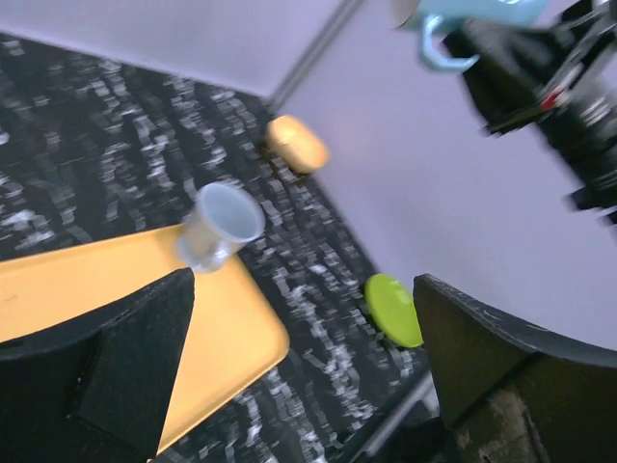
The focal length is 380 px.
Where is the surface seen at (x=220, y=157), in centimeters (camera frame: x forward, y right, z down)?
(66.5, -15.9, -13.7)

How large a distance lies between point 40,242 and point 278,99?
2.322 feet

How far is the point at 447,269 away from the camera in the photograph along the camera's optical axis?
0.779 metres

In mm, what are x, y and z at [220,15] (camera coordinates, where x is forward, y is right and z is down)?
(694, -167, -408)

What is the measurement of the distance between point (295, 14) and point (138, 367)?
2.793 ft

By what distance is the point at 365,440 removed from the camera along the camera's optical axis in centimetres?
50.3

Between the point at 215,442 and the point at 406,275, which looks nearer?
the point at 215,442

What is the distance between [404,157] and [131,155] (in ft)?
1.745

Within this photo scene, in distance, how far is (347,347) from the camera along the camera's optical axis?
1.926 feet

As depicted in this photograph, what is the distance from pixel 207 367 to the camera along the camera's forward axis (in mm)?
416

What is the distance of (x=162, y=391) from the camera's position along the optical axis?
0.385 feet

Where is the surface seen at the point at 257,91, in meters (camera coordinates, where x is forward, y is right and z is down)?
(0.916, -0.127, -0.352)

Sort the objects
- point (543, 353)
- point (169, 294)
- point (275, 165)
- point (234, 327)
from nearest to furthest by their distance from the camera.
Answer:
point (543, 353)
point (169, 294)
point (234, 327)
point (275, 165)

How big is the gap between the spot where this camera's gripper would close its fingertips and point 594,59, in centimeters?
30.4

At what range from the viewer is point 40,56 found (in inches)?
20.92

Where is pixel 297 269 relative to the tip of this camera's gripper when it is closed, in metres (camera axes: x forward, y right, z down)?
(0.471, -0.019, 0.038)

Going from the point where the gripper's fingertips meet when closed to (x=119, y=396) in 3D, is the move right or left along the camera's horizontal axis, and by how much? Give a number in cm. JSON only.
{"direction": "left", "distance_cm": 4.4}

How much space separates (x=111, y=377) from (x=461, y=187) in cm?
75.2

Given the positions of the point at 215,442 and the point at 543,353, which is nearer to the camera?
the point at 543,353

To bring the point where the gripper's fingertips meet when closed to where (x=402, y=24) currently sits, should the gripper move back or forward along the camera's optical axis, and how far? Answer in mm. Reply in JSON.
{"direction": "forward", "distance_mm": 136}

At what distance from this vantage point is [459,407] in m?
0.107

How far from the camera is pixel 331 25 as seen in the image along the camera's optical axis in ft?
2.783

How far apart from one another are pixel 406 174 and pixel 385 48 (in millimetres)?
270

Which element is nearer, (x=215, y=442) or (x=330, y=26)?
(x=215, y=442)

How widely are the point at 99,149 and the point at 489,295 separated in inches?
28.27

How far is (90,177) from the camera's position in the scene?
466mm

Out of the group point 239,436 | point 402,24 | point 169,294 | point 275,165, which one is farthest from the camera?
point 275,165
